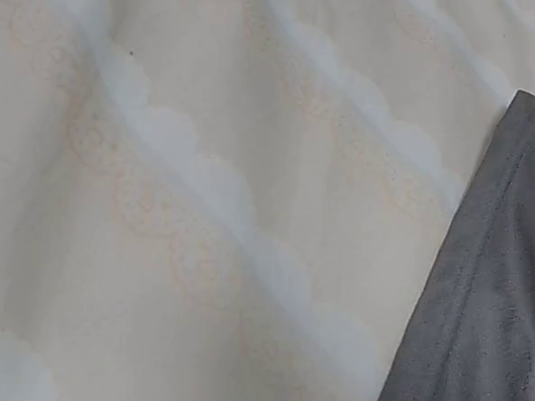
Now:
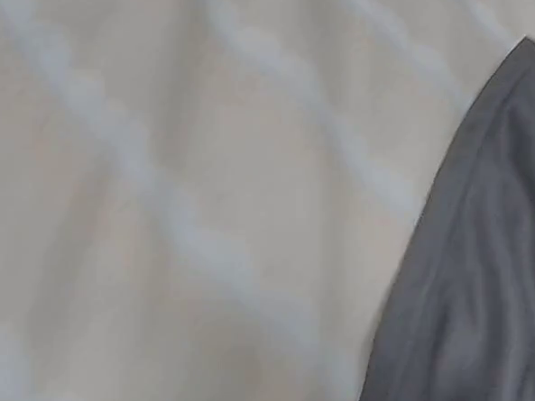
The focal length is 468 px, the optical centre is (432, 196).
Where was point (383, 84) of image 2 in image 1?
[346, 182]
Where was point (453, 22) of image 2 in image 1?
[451, 89]
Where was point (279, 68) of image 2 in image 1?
[193, 168]
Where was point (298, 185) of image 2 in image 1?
[203, 348]
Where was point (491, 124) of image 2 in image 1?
[493, 234]
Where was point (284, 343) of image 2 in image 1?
out of view
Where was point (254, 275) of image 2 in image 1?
out of view
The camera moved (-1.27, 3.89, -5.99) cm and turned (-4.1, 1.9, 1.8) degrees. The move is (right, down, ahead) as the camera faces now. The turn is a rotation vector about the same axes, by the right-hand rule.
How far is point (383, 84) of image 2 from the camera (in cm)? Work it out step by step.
Same point in image 1: (346, 182)
Lens distortion: small
Corrected for the turn = (346, 182) rotated by (4.1, -1.9, -1.8) degrees = (328, 151)
Shift in y = 151 - 84 = 67 px
Pixels from centre = 151 - 196 = -45 px
Depth = (focal length * move down - pixels from centre * move ahead) / shift = (468 * 3.89 - (-45) * (-5.99)) / 67 = (1820.52 - 269.55) / 67 = 1550.97 / 67 = 23.1 cm
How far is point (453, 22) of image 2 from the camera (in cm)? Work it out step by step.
Same point in image 1: (451, 89)
Lens distortion: too large to triangulate
Estimated depth: about 27.1 cm
